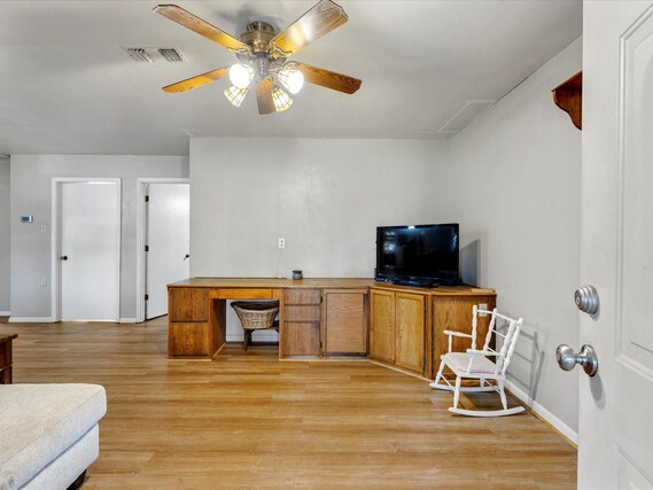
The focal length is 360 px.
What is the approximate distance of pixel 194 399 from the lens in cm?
278

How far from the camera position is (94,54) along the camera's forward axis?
2.42 meters

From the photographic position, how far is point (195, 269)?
434 centimetres

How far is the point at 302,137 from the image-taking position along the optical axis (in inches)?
170

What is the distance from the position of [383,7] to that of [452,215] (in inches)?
103

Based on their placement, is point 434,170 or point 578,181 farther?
point 434,170

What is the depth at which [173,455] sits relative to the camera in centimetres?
208

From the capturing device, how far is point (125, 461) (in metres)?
2.01

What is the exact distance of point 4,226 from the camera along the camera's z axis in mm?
5561

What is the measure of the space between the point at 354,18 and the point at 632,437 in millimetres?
2142

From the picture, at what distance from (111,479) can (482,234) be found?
3.29 m

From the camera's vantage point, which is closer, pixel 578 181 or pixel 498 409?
pixel 578 181

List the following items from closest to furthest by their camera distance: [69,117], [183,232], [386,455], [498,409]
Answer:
[386,455] → [498,409] → [69,117] → [183,232]

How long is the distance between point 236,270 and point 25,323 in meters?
3.49

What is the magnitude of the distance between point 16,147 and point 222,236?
3.23m

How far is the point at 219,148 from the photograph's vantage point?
4341 mm

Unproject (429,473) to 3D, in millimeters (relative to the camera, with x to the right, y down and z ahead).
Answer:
(549, 1216, 1940)

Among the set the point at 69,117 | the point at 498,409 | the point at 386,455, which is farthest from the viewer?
the point at 69,117

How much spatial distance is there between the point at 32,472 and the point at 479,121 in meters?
3.97

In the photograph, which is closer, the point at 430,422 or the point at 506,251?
the point at 430,422

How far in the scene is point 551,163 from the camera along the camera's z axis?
2.45m

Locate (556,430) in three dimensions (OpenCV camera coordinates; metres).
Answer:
(1.48, 1.20, 2.36)

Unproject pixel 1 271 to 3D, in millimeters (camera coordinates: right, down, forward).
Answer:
(-5049, 410, 5568)
